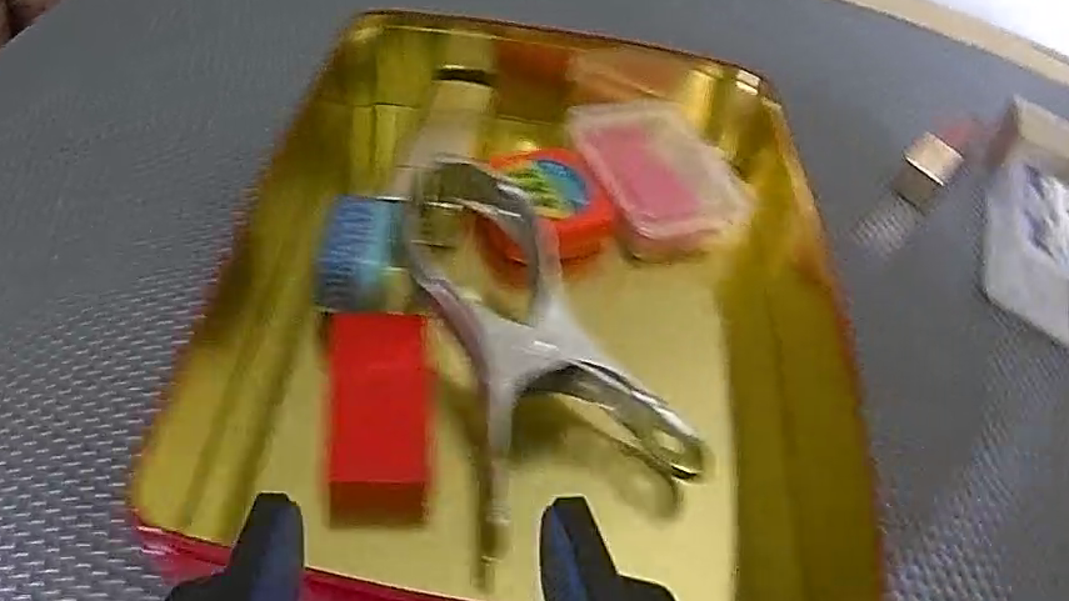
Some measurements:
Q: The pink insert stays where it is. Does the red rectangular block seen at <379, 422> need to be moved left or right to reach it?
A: right
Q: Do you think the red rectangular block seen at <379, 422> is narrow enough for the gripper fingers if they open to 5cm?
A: yes
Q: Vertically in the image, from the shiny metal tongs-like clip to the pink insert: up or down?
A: up
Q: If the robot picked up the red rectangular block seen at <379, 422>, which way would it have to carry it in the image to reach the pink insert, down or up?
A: up
